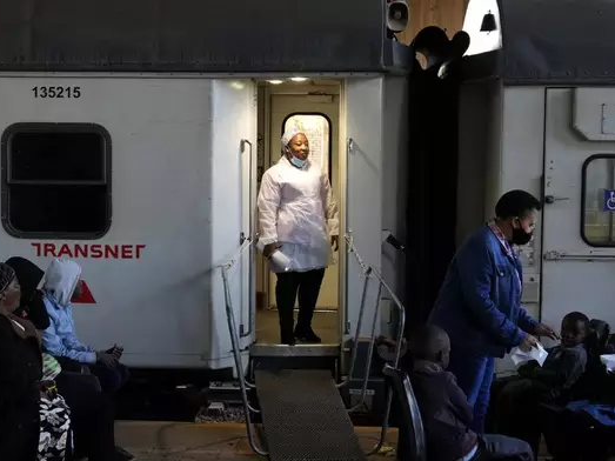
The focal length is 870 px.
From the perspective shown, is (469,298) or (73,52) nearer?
(469,298)

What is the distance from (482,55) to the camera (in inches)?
236

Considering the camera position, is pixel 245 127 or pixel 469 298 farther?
pixel 245 127

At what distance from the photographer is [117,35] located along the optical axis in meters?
5.67

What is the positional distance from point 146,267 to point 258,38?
1.68m

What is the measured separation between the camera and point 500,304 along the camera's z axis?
4.64m

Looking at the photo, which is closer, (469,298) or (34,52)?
(469,298)

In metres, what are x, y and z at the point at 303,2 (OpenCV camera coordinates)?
(-0.02, -1.51, 5.76)

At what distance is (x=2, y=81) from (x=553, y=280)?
3876 mm

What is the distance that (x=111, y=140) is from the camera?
225 inches

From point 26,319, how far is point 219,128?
6.40 ft

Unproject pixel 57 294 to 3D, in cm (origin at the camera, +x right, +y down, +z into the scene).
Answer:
(-142, 36, 489)

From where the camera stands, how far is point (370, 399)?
593 cm

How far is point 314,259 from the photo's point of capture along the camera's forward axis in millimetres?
6292

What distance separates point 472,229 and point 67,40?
10.2ft

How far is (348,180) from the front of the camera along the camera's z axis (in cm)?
586

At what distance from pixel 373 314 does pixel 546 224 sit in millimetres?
1296

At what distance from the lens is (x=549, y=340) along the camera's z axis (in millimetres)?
5780

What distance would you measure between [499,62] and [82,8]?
2784 mm

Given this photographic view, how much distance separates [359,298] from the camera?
19.4 feet

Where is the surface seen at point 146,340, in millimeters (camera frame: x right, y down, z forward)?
(-1074, 733, 5752)
